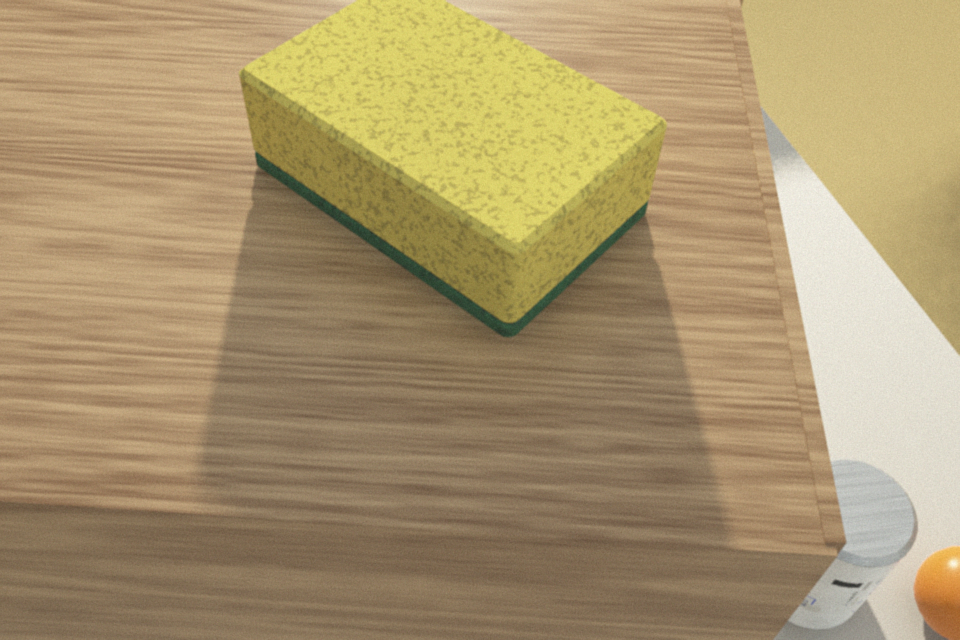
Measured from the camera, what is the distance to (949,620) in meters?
0.62

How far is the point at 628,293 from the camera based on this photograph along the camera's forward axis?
29.3 centimetres

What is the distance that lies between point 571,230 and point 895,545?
0.41m

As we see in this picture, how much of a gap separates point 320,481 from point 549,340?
0.08m

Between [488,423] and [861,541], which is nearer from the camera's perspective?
[488,423]

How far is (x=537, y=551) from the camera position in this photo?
9.80 inches

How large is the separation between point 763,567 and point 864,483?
387 millimetres

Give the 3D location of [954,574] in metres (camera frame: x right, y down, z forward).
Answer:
(0.307, 0.165, 0.621)

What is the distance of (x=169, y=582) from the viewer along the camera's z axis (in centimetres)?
27.8

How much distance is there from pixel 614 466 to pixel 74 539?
14.6cm

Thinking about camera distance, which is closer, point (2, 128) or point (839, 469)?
point (2, 128)

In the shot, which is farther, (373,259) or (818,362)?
(818,362)

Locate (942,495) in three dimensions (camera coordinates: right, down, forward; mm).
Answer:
(346, 131, 719)

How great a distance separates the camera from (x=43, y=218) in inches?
11.94

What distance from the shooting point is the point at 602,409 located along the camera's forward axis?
26.6 cm

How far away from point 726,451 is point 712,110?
0.471 feet

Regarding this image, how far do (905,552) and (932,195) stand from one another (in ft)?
5.46

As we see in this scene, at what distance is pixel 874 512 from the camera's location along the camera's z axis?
585mm

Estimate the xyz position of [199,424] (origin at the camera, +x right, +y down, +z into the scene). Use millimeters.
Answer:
(-76, 28, 259)

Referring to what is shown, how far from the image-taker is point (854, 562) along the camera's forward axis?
0.57 metres

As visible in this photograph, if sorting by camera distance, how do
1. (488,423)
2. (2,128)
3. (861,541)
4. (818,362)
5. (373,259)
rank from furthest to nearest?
1. (818,362)
2. (861,541)
3. (2,128)
4. (373,259)
5. (488,423)

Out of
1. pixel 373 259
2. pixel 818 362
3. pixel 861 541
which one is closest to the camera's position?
pixel 373 259

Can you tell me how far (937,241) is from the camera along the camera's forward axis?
6.375 feet
